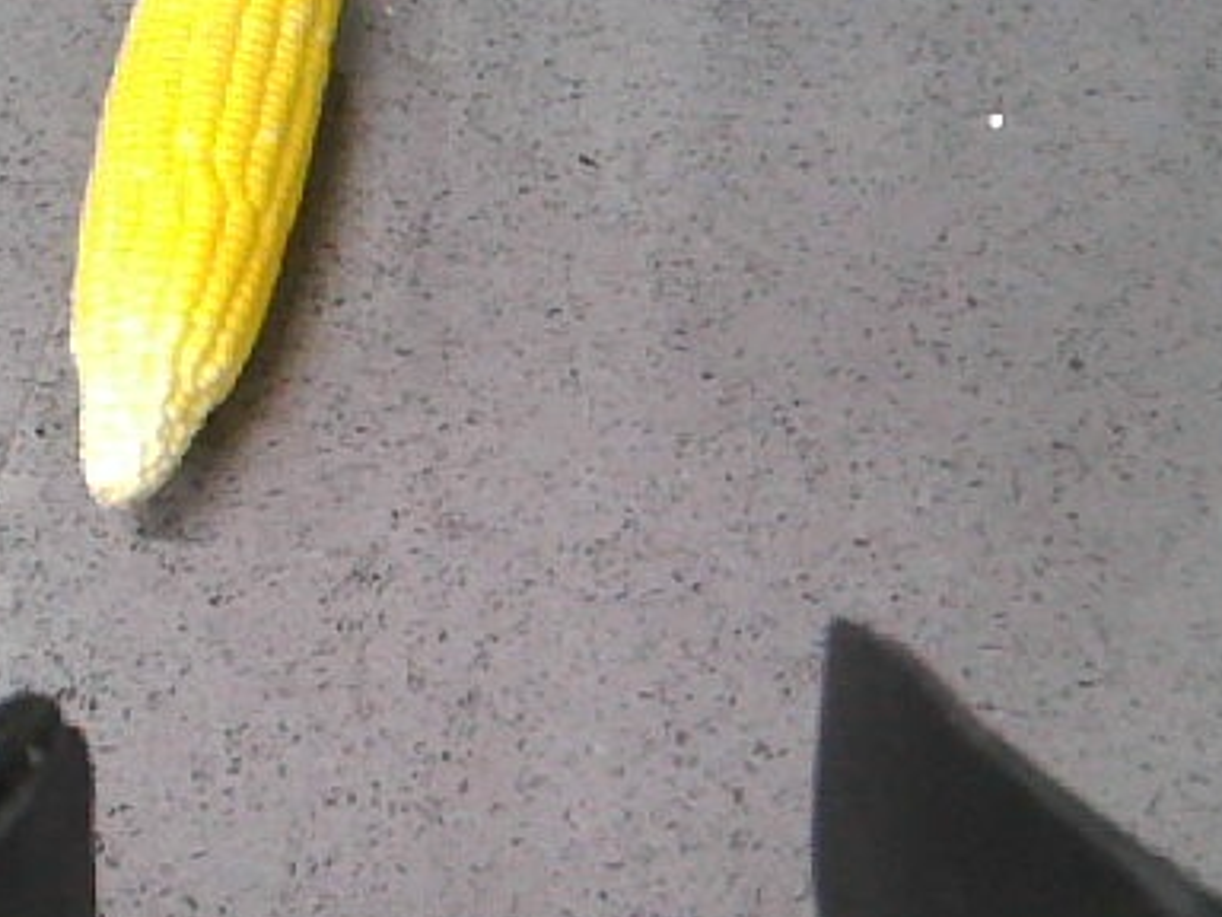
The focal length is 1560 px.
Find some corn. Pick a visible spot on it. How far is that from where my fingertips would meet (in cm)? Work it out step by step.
Where the fingertips would meet: at (472, 797), depth: about 11.7 cm
Corn: at (211, 103), depth: about 35.5 cm
Forward = object depth - fingertip depth = 35.5 - 11.7 = 23.8 cm
Right of the fingertips: about -5.3 cm
Down from the fingertips: about -9.2 cm
Straight-line distance = sqrt(forward^2 + right^2 + down^2) = sqrt(23.8^2 + (-5.3)^2 + (-9.2)^2) = 26.1 cm
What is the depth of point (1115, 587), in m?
0.321
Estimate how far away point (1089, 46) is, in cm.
42.5
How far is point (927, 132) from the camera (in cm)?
40.6
